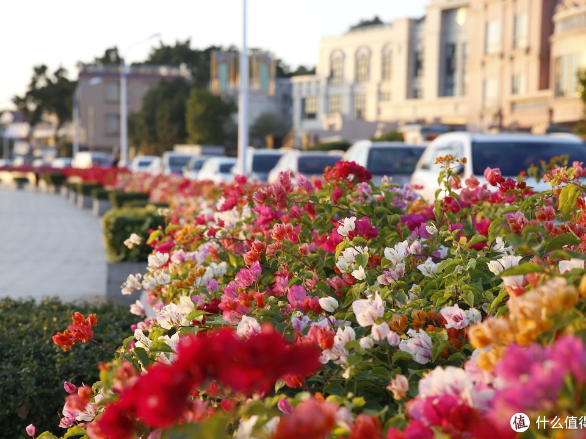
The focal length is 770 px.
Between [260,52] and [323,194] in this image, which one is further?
[260,52]

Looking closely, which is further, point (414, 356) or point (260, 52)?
point (260, 52)

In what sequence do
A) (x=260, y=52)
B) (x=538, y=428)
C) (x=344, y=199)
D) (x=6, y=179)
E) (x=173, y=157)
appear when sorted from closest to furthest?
1. (x=538, y=428)
2. (x=344, y=199)
3. (x=260, y=52)
4. (x=173, y=157)
5. (x=6, y=179)

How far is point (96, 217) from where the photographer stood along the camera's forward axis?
24.1 m

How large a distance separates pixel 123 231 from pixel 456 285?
7996 millimetres

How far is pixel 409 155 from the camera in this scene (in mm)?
14471

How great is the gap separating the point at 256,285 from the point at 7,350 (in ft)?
7.53

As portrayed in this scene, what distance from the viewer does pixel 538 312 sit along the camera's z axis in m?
1.51

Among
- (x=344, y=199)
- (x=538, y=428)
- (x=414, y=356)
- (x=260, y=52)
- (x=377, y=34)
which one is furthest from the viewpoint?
(x=377, y=34)

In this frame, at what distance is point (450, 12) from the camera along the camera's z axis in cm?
6628

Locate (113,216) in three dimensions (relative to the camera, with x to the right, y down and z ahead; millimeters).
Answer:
(-2467, -38, 10512)

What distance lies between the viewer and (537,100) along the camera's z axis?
4118cm

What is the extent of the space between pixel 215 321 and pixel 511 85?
45.7 m

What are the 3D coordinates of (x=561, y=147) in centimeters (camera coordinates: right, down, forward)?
(341, -92, 976)

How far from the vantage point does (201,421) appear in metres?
1.68

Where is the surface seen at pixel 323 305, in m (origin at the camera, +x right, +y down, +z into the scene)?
(0.10, 0.28, 2.46)

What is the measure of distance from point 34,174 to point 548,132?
32150 mm

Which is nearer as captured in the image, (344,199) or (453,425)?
(453,425)

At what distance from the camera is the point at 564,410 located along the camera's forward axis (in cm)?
125

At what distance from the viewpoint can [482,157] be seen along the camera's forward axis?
31.8 feet

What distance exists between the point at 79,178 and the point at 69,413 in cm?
3381

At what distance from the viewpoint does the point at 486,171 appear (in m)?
3.36

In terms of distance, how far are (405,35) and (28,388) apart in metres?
73.0
